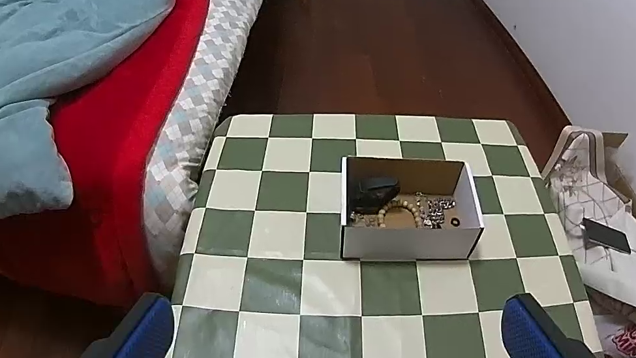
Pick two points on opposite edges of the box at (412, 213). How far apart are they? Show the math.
Real span ≈ 14.4 cm
Edges: (412, 159), (412, 260)
Apparent span = 260 − 159 = 101 px
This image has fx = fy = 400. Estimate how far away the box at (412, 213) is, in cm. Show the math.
Distance = focal length × real span / apparent span = 400 × 14.4 / 101 = 57.0 cm
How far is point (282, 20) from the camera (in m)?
1.997
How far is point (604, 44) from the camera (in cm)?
108.5
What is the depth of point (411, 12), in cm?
212.2
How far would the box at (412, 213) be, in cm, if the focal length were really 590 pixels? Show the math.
Distance = focal length × real span / apparent span = 590 × 14.4 / 101 = 84.1 cm
